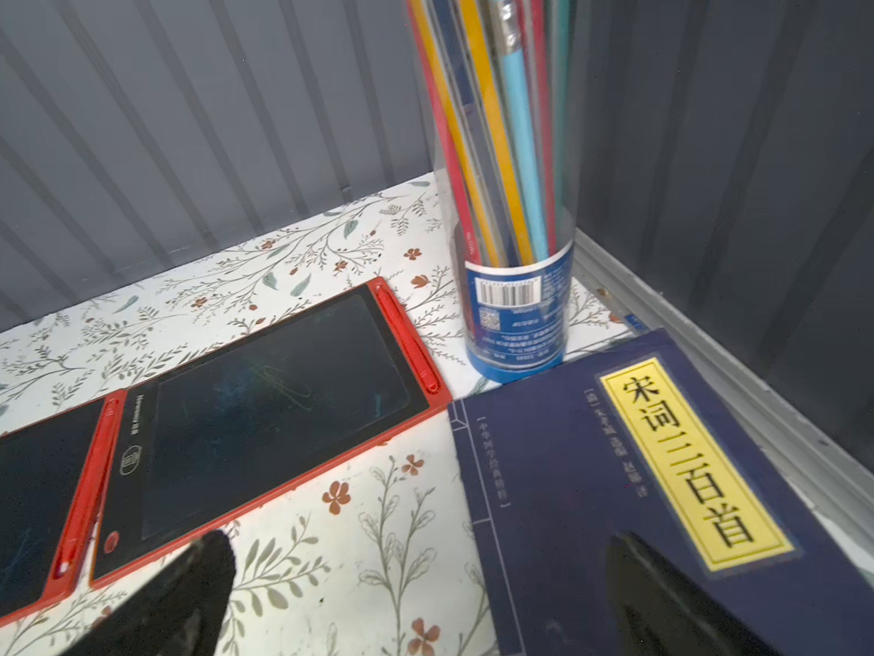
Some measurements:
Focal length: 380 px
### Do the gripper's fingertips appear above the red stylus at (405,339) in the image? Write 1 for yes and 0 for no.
0

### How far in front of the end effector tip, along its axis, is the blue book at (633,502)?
Approx. 5.9 cm

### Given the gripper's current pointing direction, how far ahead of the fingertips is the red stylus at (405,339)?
Approx. 18.1 cm

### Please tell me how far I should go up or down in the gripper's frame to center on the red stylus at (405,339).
Down 3.8 cm

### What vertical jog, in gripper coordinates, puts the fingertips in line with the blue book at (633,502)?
Down 4.9 cm

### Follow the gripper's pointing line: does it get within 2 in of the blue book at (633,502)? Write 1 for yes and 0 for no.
0

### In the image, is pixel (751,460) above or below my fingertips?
Above

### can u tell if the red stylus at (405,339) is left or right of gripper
Left

